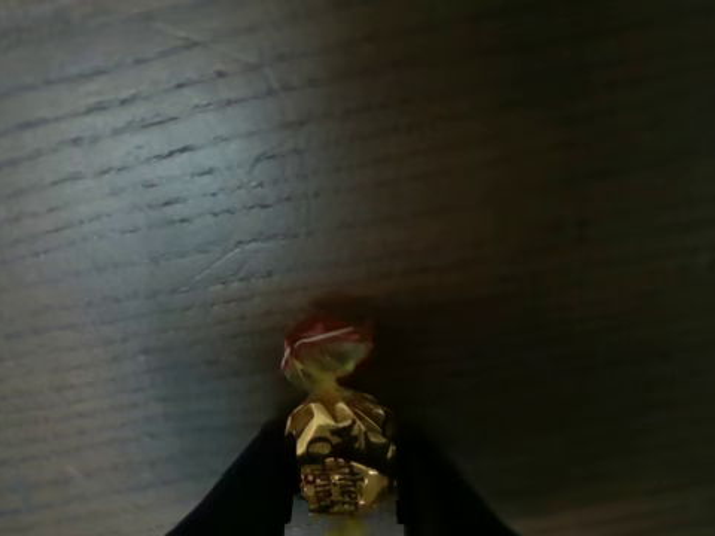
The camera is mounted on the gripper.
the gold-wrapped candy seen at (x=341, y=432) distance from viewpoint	8 centimetres.
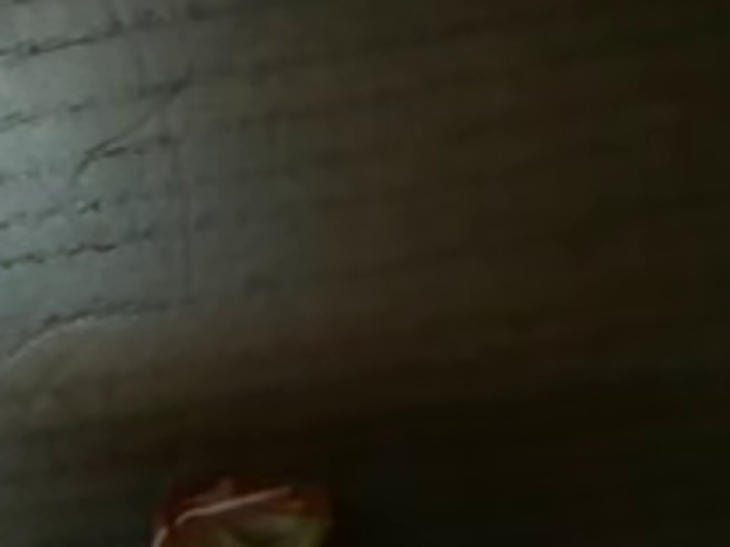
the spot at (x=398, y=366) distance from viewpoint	11 centimetres.
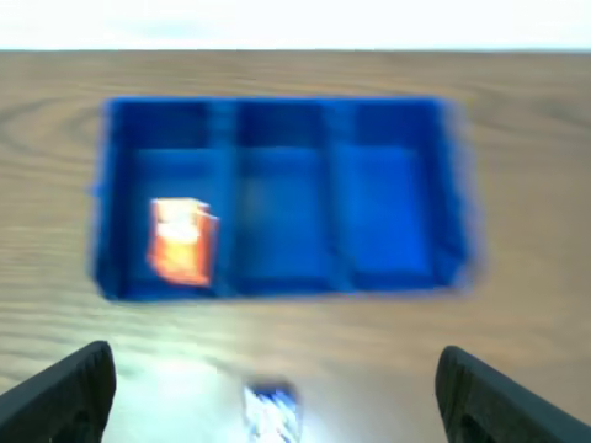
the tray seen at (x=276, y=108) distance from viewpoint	36 centimetres.
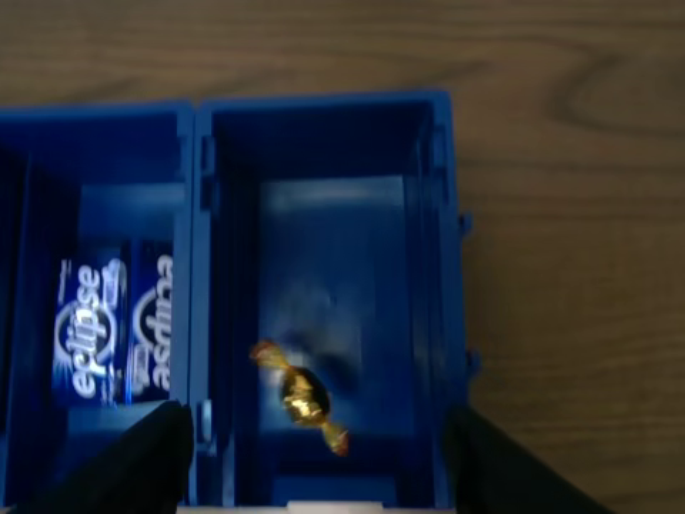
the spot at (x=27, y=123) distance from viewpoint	19 centimetres.
